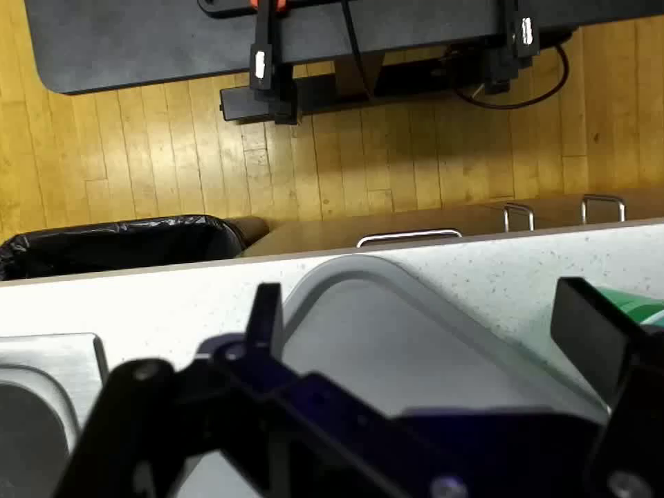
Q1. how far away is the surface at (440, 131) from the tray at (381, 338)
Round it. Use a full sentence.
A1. Going straight from the tray at (381, 338) to the surface at (440, 131) covers 0.92 m.

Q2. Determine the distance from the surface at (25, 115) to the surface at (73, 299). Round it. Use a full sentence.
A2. The vector from the surface at (25, 115) to the surface at (73, 299) has a length of 1.07 m.

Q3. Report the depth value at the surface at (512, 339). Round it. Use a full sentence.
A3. The camera's distance to the surface at (512, 339) comes out to 0.39 m.

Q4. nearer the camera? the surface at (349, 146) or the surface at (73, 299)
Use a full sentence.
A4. Checking the surface at (349, 146) against the surface at (73, 299), the one with less depth is the surface at (73, 299).

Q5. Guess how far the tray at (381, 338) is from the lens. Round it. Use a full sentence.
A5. In this image, the depth of the tray at (381, 338) is roughly 0.39 m.

